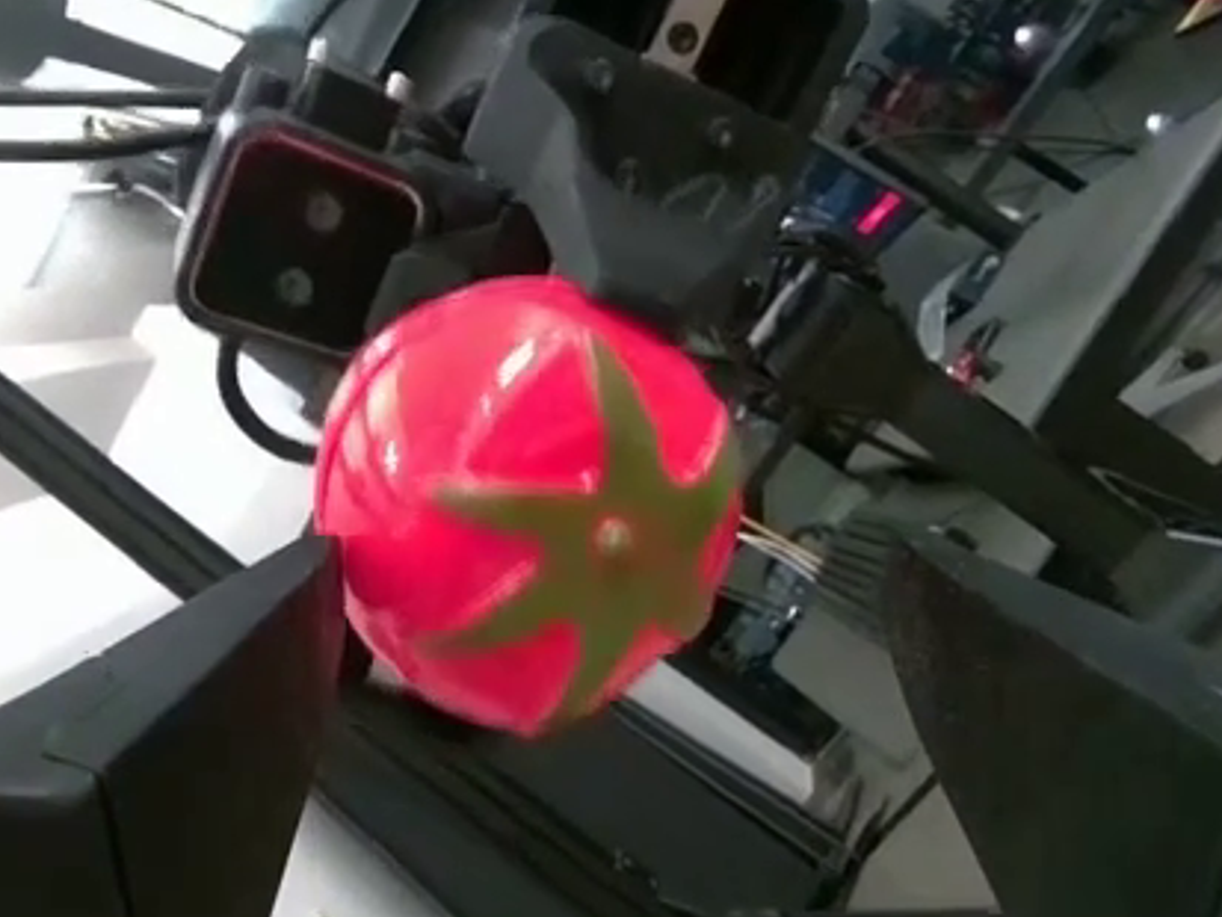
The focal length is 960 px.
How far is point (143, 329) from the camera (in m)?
3.521
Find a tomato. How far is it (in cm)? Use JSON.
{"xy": [522, 501], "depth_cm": 10.0}
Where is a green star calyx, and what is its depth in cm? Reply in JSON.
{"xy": [587, 530], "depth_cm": 10.1}
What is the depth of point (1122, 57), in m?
3.533
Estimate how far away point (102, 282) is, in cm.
319.8
